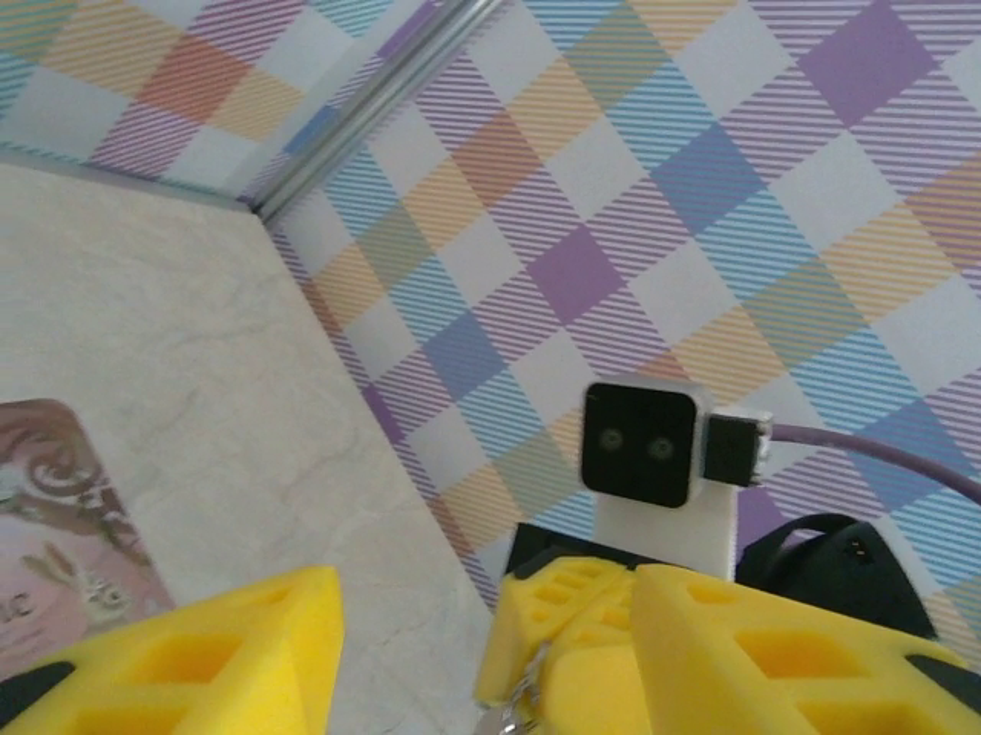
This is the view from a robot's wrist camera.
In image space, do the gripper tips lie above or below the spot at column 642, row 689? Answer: above
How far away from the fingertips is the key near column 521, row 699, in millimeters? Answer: ~58 mm
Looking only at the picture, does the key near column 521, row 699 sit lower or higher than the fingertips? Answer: lower
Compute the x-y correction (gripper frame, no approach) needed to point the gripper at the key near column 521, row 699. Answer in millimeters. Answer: 8 mm to the right and 54 mm down
